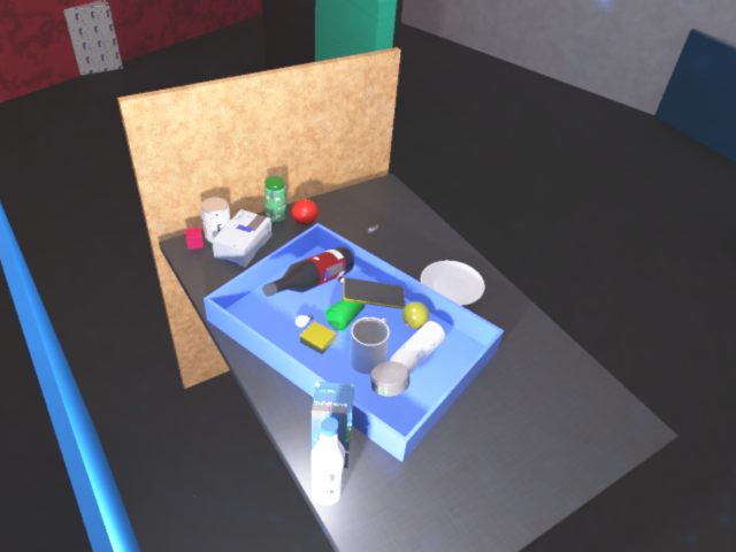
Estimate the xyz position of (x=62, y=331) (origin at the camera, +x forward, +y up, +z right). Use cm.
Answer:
(239.3, -21.2, -116.1)

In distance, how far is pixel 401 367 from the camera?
4.391ft

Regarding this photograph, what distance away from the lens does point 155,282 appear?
8.589 feet

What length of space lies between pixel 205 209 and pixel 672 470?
1782 mm

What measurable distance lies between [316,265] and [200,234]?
38.6cm

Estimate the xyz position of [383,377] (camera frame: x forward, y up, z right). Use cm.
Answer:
(131.6, -21.8, 3.3)

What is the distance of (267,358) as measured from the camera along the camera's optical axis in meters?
1.43

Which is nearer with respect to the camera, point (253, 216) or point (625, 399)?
point (625, 399)

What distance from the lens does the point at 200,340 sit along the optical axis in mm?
2126

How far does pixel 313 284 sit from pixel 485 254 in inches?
61.04

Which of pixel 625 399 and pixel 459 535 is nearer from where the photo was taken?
pixel 459 535

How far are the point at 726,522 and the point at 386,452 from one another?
140.1 centimetres

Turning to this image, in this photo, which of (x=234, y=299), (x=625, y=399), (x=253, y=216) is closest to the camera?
(x=625, y=399)

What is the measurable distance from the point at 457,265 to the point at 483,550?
78.4cm

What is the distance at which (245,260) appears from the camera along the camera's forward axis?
166.4 centimetres

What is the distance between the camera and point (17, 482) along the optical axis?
76.60 inches

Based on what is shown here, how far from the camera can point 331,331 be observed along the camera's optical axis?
1.48m

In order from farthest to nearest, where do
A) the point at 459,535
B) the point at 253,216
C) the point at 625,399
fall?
the point at 253,216
the point at 625,399
the point at 459,535

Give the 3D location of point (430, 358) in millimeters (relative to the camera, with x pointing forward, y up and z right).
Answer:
(1480, -199, 152)

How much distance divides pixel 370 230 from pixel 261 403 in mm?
654

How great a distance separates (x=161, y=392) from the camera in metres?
2.22

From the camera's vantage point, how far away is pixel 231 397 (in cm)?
222.0
